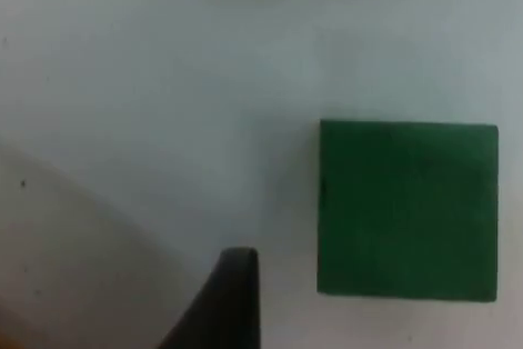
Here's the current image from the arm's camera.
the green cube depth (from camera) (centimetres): 18.9
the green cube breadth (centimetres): 4.9
